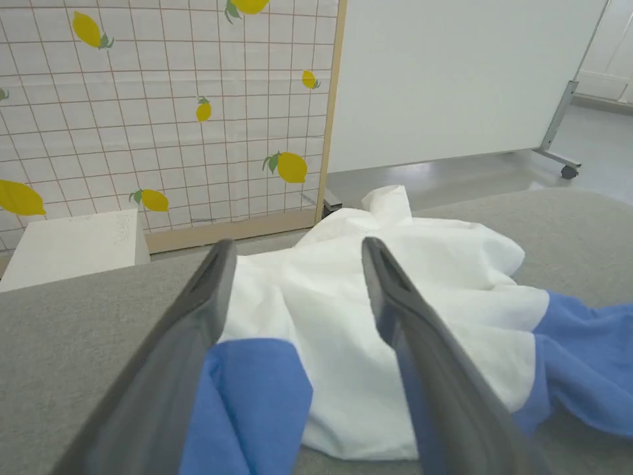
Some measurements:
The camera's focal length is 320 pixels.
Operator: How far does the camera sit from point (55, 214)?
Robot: 0.635 metres
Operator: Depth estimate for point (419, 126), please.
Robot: 1.121 metres
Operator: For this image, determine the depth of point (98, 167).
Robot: 0.619 metres
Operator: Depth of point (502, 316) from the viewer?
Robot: 0.228 metres
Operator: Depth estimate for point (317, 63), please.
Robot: 0.690 metres
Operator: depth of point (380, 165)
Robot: 1.151 metres
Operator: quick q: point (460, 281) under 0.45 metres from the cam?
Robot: yes
